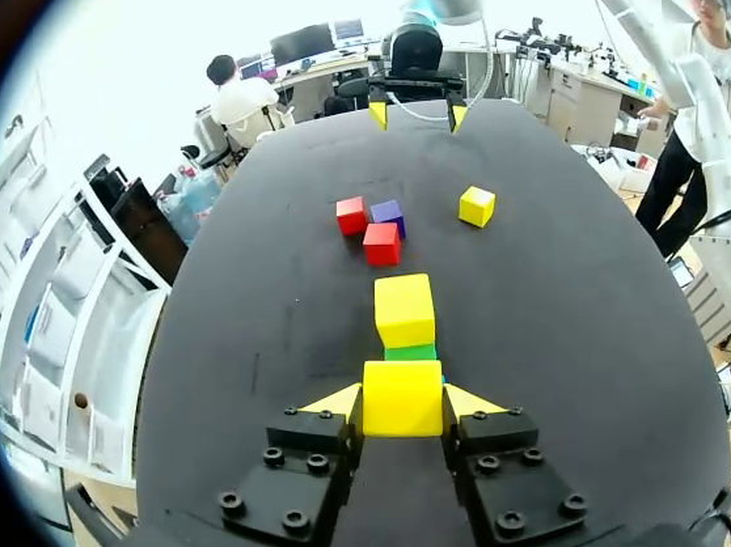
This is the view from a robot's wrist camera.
[request] A caption banner slides in from one edge of the photo. From which edge, top or bottom, must it come to cover the red cube at (381, 244) before the yellow cube at (402, 389)?
Options: top | bottom
[reply] top
[request] Cropping slivers off the image's upper edge, which object is lost sooner, the purple cube at (384, 212) or the green cube at (422, 352)?
Options: the green cube | the purple cube
[reply] the purple cube
